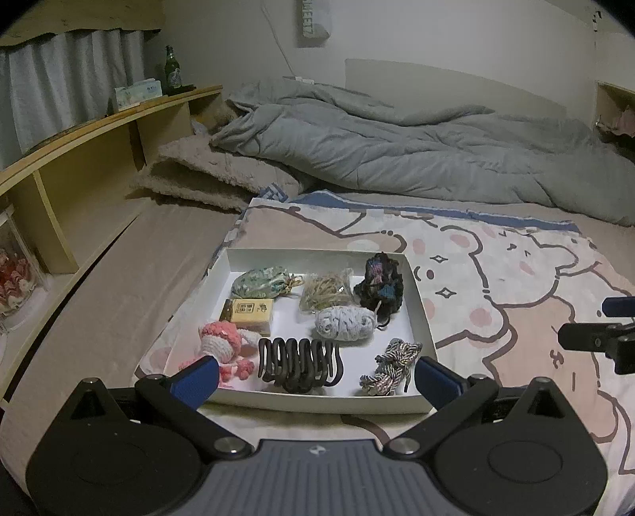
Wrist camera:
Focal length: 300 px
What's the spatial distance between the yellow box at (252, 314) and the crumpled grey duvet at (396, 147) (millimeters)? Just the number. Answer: 687
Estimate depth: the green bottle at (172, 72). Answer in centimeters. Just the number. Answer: 91.6
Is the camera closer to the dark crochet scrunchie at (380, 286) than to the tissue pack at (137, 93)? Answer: Yes
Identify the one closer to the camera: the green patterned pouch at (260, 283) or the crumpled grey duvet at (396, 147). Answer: green patterned pouch
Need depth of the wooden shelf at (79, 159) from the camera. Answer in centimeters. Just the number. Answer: 63.5
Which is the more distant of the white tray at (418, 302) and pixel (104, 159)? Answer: pixel (104, 159)
